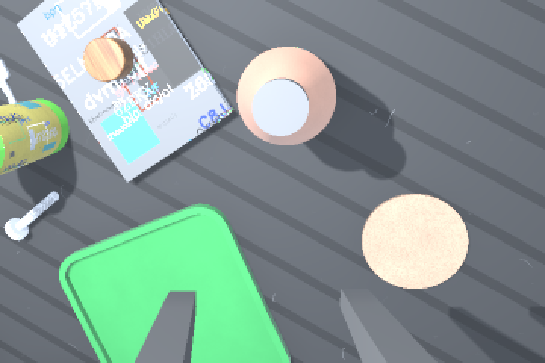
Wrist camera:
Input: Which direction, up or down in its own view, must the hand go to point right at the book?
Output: Up
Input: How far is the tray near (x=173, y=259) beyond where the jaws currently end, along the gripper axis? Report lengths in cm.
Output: Roughly 34cm
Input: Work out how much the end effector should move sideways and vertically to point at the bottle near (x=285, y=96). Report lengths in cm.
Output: Right by 2cm; up by 5cm
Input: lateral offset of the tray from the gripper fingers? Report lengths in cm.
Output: Left by 7cm
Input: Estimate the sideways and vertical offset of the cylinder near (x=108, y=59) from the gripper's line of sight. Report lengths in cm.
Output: Left by 12cm; up by 7cm
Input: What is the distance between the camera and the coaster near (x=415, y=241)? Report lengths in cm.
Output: Roughly 44cm
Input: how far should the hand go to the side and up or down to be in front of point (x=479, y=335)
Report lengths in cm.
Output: Right by 23cm; down by 19cm
